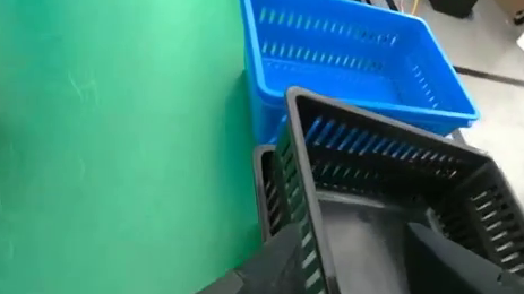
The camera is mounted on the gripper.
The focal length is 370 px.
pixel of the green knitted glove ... No green knitted glove in view
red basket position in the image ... Not in the image
the top black basket at pixel 407,196 horizontal offset from tool tip ... Right by 4.8 centimeters
